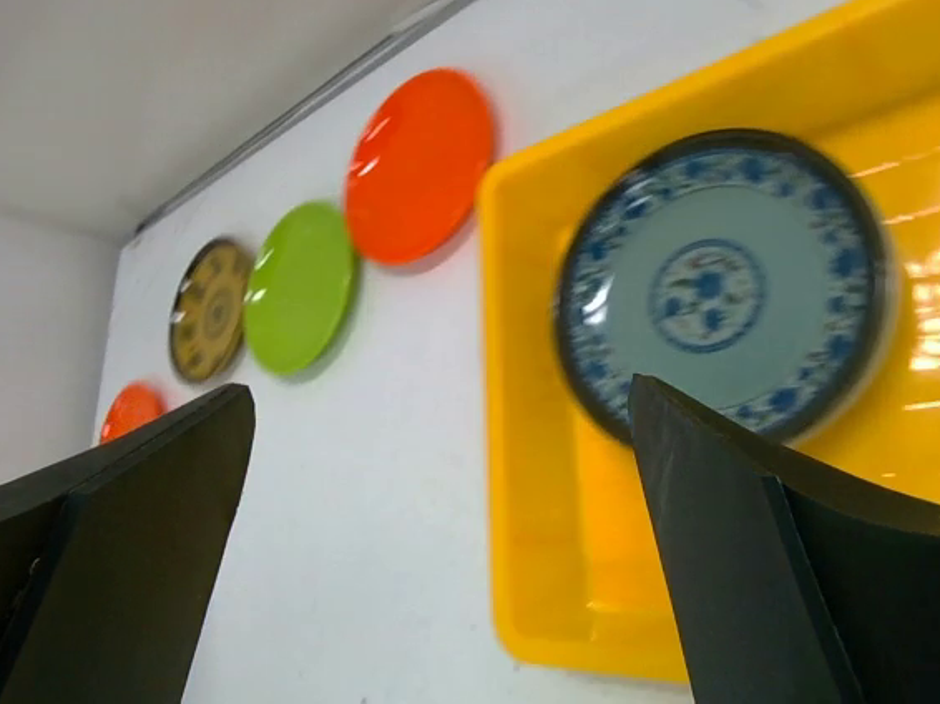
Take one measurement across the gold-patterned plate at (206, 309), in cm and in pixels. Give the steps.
Real size ≈ 14.7 cm
Edge pixels: (199, 381), (218, 238)
Size in the image = sqrt((218 - 199)^2 + (381 - 238)^2) = 144 px
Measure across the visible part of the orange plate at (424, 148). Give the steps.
Real size ≈ 14.7 cm
Edge pixels: (379, 260), (457, 72)
Size in the image = sqrt((457 - 379)^2 + (260 - 72)^2) = 204 px
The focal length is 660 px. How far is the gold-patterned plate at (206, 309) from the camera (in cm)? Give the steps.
Distance = focal length * real size / size in the image = 660 * 14.7 / 144 = 67.4 cm
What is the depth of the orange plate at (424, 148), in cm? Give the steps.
Distance = focal length * real size / size in the image = 660 * 14.7 / 204 = 47.6 cm
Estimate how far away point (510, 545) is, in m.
0.30
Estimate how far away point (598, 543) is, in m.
0.33
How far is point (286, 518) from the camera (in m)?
0.51
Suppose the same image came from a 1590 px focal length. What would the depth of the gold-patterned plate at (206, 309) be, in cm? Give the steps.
Distance = focal length * real size / size in the image = 1590 * 14.7 / 144 = 162.3 cm
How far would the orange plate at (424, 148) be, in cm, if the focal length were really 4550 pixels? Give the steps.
Distance = focal length * real size / size in the image = 4550 * 14.7 / 204 = 327.9 cm
